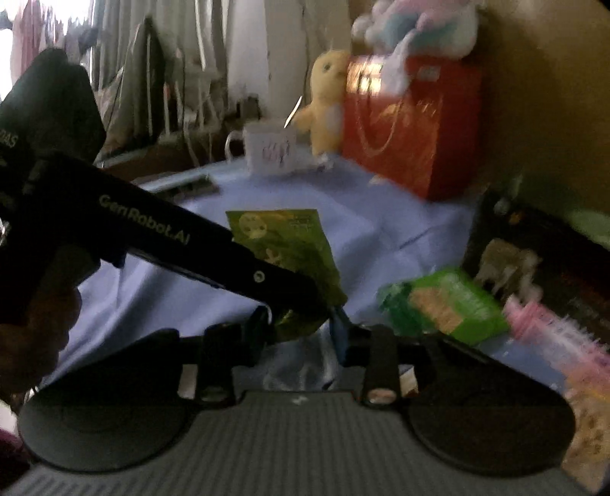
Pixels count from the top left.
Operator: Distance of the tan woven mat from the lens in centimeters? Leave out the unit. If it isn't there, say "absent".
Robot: absent
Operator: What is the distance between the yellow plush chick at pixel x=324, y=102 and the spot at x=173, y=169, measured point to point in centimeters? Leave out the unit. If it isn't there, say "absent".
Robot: 42.8
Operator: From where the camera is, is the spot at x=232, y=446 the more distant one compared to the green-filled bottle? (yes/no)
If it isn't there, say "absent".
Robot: absent
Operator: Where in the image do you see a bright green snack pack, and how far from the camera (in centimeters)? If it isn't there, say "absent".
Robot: x=445, y=305, 16.4 cm
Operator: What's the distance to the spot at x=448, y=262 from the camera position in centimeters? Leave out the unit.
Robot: 22.7
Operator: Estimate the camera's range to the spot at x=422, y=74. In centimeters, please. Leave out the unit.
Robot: 29.3
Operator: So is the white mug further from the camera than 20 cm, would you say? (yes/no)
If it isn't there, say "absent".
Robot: yes
